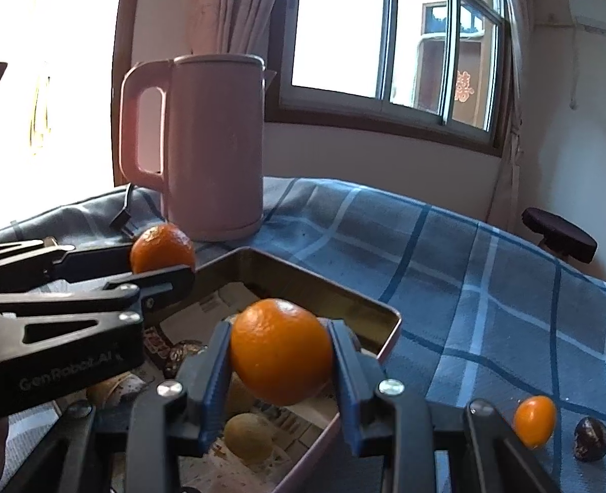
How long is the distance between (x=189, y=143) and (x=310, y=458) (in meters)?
0.334

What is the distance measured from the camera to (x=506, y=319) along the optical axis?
0.273 meters

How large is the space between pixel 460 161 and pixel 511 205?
27.45 inches

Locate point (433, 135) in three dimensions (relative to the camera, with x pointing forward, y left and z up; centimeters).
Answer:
(152.1, -72.7, 61.0)

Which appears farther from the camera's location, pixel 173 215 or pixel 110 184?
pixel 110 184

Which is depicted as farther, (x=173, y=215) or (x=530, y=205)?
(x=530, y=205)

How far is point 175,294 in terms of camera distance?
0.142 metres

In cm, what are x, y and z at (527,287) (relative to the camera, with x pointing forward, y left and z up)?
(30.1, -27.4, -4.8)

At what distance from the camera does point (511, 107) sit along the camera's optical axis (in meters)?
1.757

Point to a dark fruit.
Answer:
(591, 439)

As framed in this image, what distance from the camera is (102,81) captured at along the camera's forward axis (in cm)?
79.7

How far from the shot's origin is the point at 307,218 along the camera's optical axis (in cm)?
42.3

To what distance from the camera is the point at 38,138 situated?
1103 millimetres

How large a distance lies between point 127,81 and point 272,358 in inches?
14.16

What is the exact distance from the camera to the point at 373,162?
141.0cm

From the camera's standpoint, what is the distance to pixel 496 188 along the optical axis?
6.688 feet

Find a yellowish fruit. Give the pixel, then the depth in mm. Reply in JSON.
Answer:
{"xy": [248, 436], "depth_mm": 135}

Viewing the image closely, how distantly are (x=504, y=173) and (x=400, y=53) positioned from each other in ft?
4.201

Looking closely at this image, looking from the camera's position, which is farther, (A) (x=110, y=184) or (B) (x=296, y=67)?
(B) (x=296, y=67)
